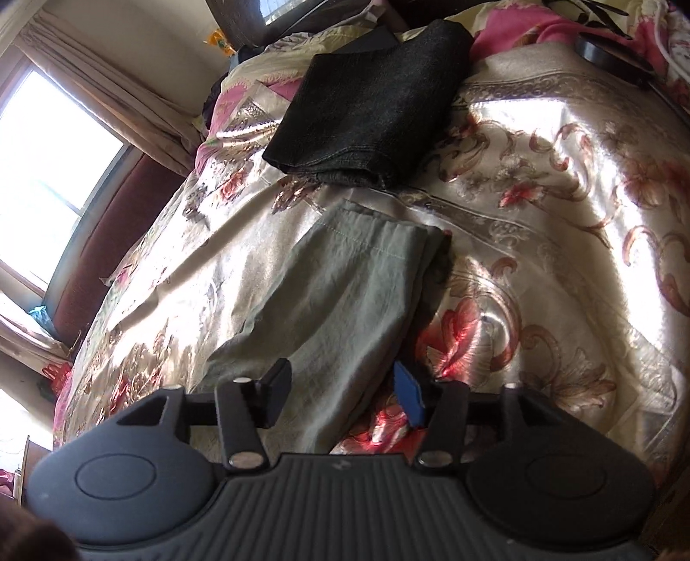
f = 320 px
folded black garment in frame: yep
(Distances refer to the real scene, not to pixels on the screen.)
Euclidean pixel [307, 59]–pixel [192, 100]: 177.2 cm
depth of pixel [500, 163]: 16.5 cm
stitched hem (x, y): [370, 237]
